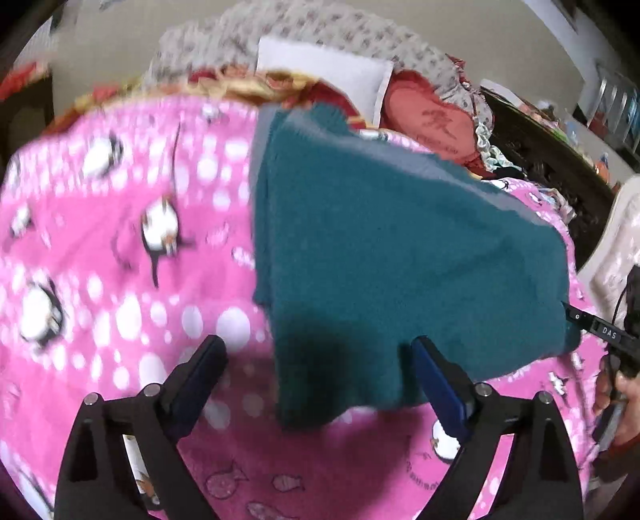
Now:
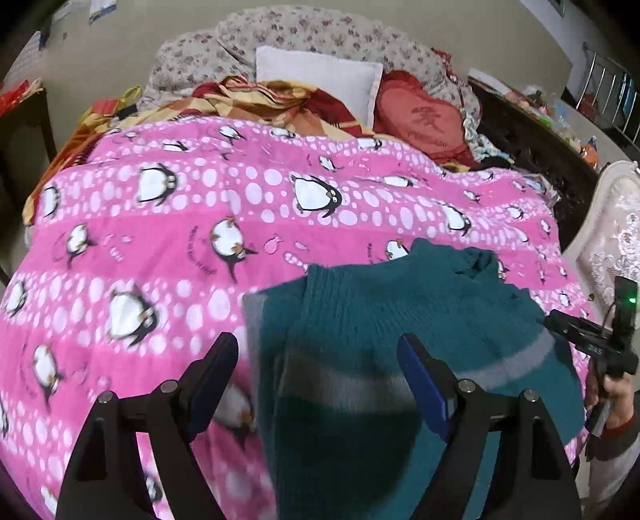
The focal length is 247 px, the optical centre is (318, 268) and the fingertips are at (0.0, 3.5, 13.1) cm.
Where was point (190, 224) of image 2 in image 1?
[122, 205]
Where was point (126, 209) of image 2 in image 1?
[69, 185]
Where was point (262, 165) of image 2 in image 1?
[226, 136]
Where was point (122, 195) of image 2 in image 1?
[69, 168]
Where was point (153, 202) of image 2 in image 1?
[93, 176]
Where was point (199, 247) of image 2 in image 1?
[125, 233]
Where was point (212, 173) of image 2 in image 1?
[161, 143]
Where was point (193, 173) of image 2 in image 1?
[140, 143]
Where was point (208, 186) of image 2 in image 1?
[153, 159]
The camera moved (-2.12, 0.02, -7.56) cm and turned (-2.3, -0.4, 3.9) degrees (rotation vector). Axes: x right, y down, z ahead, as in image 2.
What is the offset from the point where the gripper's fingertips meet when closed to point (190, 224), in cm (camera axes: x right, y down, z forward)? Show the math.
Match in image 1: (122, 205)
Lens distortion: too large to triangulate
Depth by eye ~ 20.5 cm
Right of the camera ~ -11.9 cm
Down from the camera ~ -4.1 cm
Offset = (right, down, depth) - fingertips = (-11.9, -4.1, 20.5) - (0.0, 3.5, 13.1) = (-11.9, -7.6, 7.4) cm
Between the fingers? no
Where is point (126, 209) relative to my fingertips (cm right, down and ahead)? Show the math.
Match in image 1: (69, 185)
Lens distortion: too large to triangulate
Depth by eye ~ 19.3 cm
Right of the camera ~ -19.9 cm
Down from the camera ~ -6.2 cm
Offset = (right, down, depth) - fingertips = (-19.9, -6.2, 19.3) - (0.0, 3.5, 13.1) = (-19.9, -9.7, 6.2) cm
Between the fingers? no
